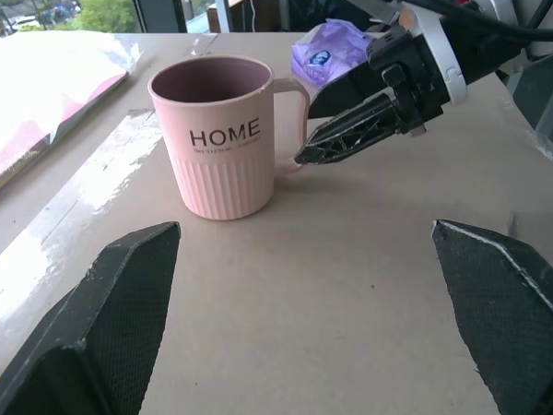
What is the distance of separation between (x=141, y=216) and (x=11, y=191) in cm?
13.0

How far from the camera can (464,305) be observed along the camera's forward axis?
0.288 ft

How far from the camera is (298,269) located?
9.16 inches

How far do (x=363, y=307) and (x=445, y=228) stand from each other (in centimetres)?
12.6

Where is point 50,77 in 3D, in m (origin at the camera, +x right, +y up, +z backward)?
(-0.283, 0.164, -0.456)

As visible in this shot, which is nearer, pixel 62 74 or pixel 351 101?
pixel 351 101

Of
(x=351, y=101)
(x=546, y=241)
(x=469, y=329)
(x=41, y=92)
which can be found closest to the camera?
(x=469, y=329)

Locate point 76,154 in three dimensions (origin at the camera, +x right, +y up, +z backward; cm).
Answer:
(-19.3, 5.1, -35.2)

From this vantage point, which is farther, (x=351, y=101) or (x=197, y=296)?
(x=351, y=101)

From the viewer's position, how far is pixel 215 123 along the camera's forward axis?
0.697ft

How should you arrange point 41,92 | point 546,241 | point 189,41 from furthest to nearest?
1. point 189,41
2. point 41,92
3. point 546,241

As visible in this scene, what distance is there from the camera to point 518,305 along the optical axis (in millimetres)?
68

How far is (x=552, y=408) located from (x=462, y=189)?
24.4 centimetres

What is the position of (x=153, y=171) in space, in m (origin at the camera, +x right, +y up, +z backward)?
(-0.108, 0.032, -0.324)

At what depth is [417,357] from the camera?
7.35 inches

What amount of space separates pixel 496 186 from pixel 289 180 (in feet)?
0.525

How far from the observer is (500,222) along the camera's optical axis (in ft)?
0.830

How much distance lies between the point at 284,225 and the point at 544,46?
0.182 m

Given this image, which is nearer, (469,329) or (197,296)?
(469,329)

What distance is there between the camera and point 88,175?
0.324 metres

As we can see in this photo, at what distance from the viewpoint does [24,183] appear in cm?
31.8

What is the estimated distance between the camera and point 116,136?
14.69 inches

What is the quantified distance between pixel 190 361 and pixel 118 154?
23.1 centimetres
